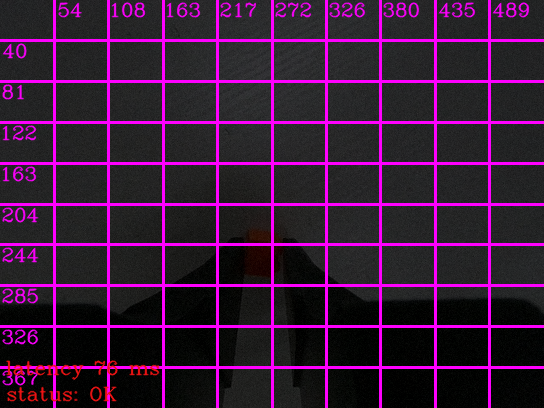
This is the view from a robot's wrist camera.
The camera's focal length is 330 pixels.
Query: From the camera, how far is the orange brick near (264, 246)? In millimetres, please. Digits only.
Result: 141
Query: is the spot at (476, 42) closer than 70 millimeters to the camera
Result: No.
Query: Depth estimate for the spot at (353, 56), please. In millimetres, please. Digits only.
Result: 142
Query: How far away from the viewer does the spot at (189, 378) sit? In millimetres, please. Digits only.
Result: 64
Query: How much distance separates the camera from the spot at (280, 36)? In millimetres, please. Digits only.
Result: 138
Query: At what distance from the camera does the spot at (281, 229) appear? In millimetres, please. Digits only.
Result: 153
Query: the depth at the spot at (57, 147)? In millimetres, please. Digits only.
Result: 138
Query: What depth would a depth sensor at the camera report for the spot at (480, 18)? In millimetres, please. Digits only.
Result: 144
